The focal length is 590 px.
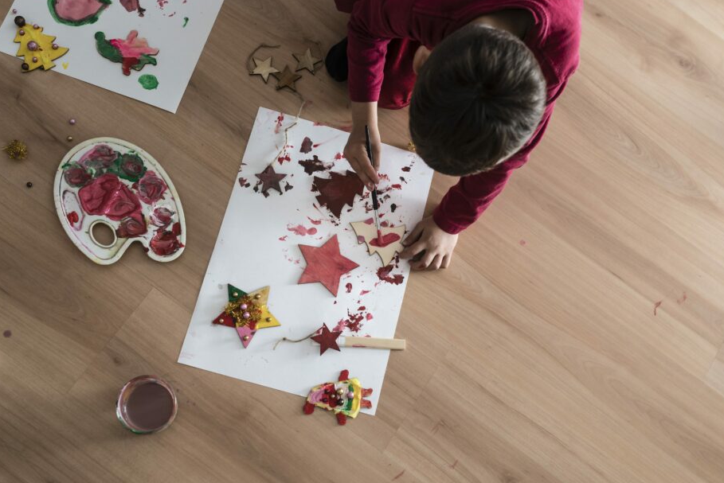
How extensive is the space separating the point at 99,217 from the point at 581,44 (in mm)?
855

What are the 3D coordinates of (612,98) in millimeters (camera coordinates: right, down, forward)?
(430, -246, 1011)

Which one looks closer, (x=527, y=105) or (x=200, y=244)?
(x=527, y=105)

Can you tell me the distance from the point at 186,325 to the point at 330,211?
28 centimetres

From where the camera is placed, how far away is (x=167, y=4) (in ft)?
3.17

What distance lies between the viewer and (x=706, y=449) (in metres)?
0.92

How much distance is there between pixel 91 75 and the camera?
3.08 ft

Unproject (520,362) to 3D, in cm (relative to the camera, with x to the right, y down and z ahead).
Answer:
(25, 19, 91)

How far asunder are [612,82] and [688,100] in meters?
0.14

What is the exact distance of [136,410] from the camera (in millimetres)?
848

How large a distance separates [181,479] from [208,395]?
12cm

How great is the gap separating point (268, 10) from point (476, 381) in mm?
689

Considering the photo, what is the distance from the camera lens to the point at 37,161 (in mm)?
913

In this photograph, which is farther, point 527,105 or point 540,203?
point 540,203

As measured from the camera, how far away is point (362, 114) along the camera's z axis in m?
0.89

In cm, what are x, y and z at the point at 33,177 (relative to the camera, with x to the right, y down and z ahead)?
(-50, -10, 91)

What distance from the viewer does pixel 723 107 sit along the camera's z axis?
3.38 ft

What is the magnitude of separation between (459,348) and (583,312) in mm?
211

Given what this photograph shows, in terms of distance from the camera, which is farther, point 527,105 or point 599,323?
point 599,323

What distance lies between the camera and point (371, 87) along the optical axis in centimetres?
85

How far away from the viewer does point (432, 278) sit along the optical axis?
923 millimetres
